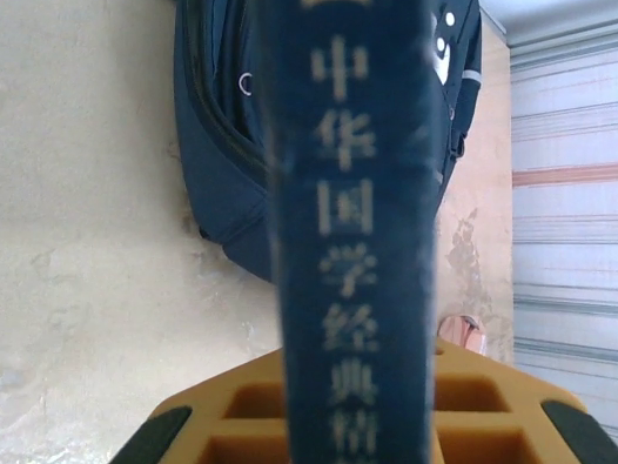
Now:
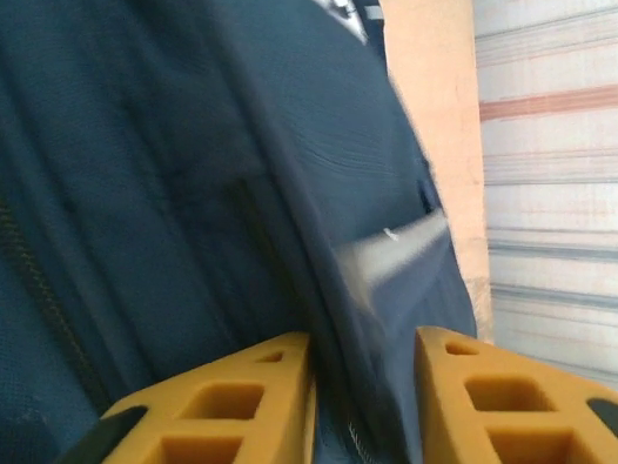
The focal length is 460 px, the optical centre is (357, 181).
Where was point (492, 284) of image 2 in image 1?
[514, 336]
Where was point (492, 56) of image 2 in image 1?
[524, 134]
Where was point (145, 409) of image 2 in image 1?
on the gripper
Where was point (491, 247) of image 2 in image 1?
[515, 300]
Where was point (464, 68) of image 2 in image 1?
[502, 135]
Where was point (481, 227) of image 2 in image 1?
[508, 272]
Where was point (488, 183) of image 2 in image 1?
[516, 242]
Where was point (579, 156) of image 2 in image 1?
[597, 220]
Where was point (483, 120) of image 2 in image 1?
[514, 186]
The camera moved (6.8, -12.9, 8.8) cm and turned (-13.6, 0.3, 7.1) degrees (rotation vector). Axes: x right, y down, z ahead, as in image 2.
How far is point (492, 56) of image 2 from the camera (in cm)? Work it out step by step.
In image 1: (524, 134)
Lens distortion: small
With the camera's turn undone = (524, 134) rotated by (13.6, -0.3, -7.1) degrees = (517, -3)
Disparity in y = -3 − 56 = -59 px
Pixels from centre = -3 − 181 = -184 px
Depth = (focal length × move down − pixels from centre × move ahead) / disparity = (460 × (-12.9) − (-184) × 8.8) / (-59) = (-5934 − (-1619.2)) / (-59) = -4314.8 / (-59) = 73.1 cm
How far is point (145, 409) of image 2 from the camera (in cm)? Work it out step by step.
In image 1: it moves with the camera, so can't triangulate
Depth ≈ 6.4 cm
